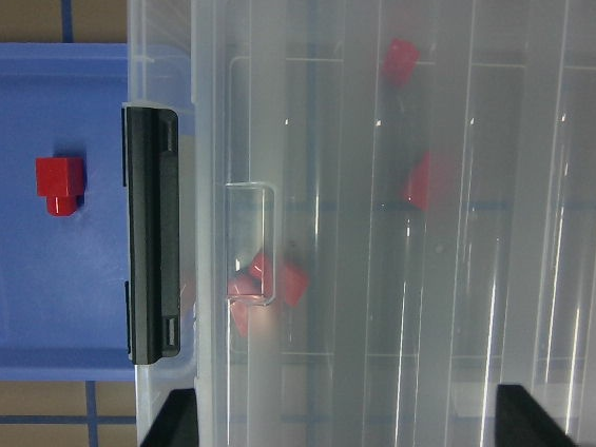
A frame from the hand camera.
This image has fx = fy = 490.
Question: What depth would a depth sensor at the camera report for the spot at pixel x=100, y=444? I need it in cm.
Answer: 53.8 centimeters

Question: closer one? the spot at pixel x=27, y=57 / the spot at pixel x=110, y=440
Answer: the spot at pixel x=27, y=57

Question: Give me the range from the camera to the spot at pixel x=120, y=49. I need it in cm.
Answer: 45.5 centimeters

